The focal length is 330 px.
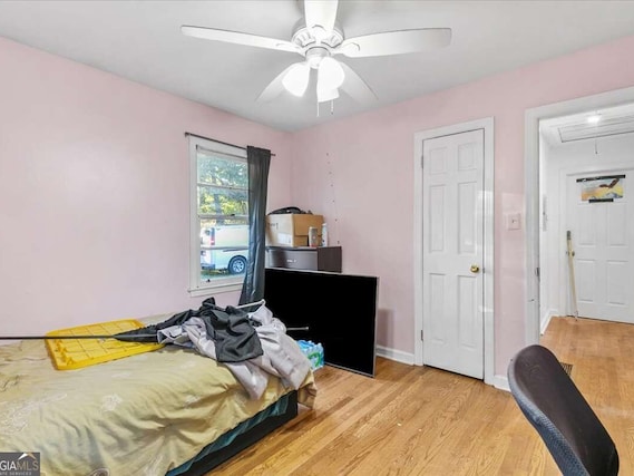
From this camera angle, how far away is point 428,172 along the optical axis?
3.01 meters

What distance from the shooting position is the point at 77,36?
2.15m

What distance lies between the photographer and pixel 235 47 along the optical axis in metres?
2.25

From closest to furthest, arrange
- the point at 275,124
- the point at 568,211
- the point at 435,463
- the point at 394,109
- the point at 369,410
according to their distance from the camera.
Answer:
the point at 435,463 → the point at 369,410 → the point at 394,109 → the point at 275,124 → the point at 568,211

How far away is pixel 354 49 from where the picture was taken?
172cm

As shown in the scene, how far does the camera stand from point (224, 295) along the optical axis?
137 inches

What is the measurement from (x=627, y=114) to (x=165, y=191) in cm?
462

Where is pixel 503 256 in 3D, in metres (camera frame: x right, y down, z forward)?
(1.47, 0.15, 2.61)

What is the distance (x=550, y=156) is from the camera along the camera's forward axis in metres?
4.85

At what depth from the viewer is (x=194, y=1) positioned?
182 cm

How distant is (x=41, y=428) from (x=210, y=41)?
7.21ft

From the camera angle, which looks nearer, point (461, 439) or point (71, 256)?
point (461, 439)

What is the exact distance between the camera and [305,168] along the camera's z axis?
3.97 meters

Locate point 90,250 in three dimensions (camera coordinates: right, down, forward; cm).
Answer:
(-168, 9, 254)

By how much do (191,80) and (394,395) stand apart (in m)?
2.96

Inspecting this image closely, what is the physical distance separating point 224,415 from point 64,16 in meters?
2.40

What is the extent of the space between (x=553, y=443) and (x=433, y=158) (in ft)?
8.63

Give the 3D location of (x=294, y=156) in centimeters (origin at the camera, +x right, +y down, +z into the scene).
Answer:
(-27, -99, 409)

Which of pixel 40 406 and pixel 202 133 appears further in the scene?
pixel 202 133

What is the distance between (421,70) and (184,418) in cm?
272

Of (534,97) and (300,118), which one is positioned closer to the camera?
(534,97)

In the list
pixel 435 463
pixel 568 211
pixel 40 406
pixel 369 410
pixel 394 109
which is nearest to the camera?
pixel 40 406

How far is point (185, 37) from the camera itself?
2163 mm
